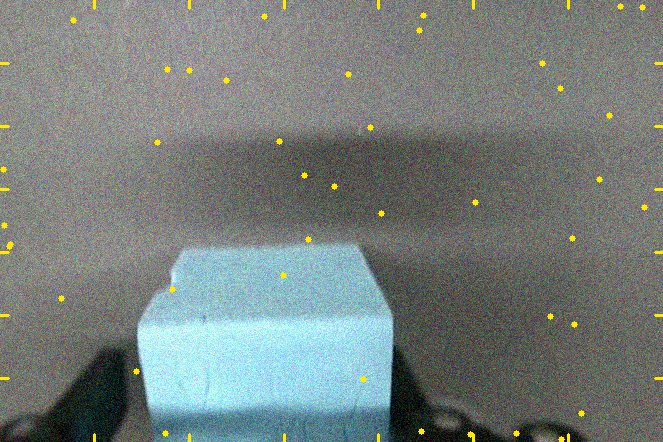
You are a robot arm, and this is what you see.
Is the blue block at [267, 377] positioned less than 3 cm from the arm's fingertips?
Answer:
no
